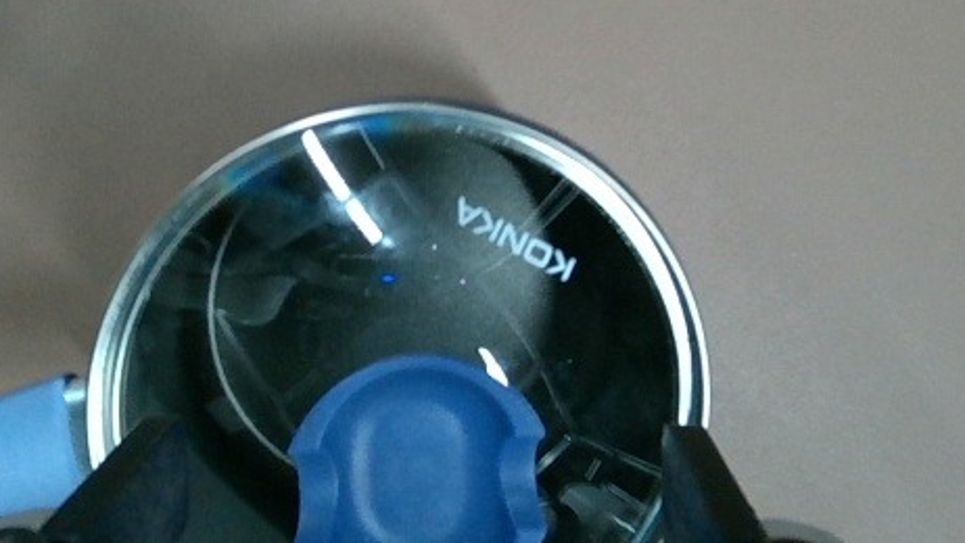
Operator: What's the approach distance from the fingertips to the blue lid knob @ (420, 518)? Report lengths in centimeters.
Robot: 1.4 cm
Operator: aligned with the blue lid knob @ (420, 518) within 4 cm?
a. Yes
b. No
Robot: a
